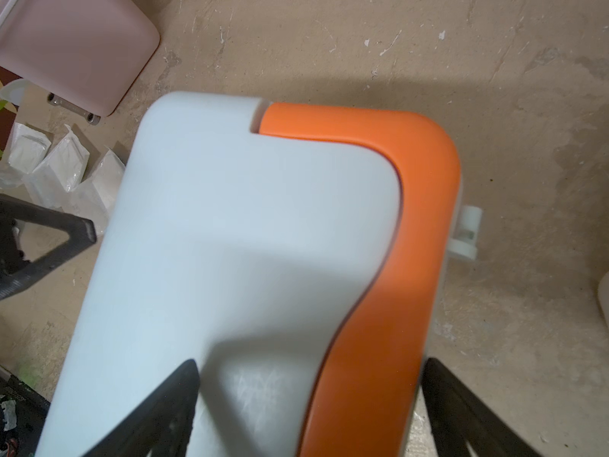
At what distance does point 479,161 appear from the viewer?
0.712 ft

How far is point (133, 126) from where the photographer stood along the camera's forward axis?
368 mm

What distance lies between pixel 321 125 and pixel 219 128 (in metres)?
0.046

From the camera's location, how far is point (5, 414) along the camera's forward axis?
0.334 meters

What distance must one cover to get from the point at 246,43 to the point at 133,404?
0.356 metres

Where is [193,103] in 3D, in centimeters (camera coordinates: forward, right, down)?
(12.2, -5.2, -5.5)

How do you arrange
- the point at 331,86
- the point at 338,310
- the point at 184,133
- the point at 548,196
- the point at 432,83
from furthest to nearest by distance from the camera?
the point at 331,86 > the point at 432,83 > the point at 548,196 > the point at 184,133 > the point at 338,310

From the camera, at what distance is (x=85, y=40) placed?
314 mm

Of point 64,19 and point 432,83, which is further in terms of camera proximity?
point 64,19

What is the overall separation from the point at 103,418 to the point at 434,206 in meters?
0.152

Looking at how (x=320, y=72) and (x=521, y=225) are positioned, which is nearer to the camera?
(x=521, y=225)

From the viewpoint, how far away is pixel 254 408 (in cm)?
9.0

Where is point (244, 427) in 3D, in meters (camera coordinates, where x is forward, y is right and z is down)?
(0.090, -0.021, 0.064)

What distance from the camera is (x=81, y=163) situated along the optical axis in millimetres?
378

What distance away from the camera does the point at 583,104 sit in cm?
19.9

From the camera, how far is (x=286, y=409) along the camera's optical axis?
8.6cm

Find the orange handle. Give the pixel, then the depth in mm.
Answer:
(416, 238), 84 mm

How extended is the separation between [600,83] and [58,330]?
25.00 inches
